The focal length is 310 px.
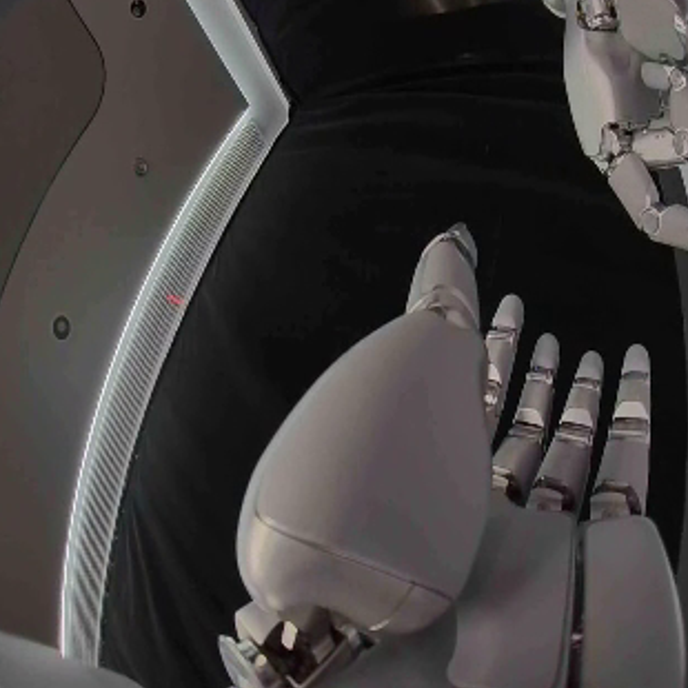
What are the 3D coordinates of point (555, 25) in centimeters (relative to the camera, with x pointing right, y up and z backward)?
(56.1, 73.1, -50.7)

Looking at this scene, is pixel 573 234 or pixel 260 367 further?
pixel 260 367

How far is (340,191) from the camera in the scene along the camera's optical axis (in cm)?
89.7

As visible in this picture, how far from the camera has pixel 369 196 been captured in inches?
32.31

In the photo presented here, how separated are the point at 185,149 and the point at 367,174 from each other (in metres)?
0.908

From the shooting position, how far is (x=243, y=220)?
3.907ft

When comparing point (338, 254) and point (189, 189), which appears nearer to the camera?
point (338, 254)

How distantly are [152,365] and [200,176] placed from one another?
2.255 ft

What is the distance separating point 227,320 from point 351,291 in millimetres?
500

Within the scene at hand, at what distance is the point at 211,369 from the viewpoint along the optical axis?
98.0 cm

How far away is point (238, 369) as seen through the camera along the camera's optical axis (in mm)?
901

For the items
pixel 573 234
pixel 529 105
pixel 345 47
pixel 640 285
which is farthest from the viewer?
pixel 345 47

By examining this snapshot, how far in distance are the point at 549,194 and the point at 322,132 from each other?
89.8cm

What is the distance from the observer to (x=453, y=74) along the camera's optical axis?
809 millimetres

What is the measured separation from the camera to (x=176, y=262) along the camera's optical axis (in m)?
1.194

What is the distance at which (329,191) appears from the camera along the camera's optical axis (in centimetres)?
92.9

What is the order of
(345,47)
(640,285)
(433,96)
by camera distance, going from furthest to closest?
(345,47), (433,96), (640,285)

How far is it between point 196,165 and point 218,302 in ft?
1.900

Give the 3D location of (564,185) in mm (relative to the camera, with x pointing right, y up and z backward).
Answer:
(479, 281, -503)

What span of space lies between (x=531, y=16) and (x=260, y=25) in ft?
4.258

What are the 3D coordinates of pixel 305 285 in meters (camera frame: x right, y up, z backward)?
(-0.111, 0.131, -0.848)

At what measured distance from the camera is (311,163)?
1.051 m

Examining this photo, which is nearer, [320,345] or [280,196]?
[320,345]
